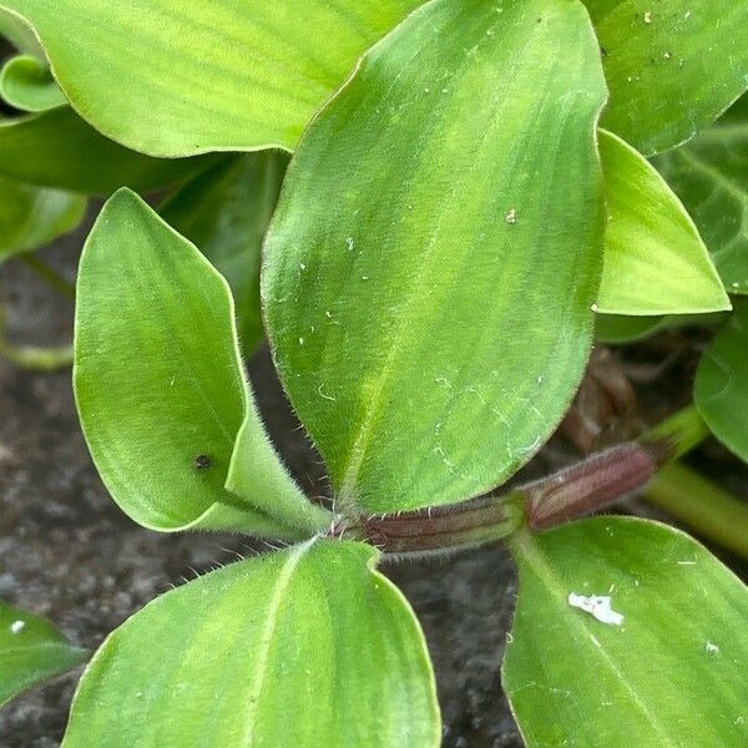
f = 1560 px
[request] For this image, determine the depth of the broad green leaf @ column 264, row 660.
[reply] 150 mm
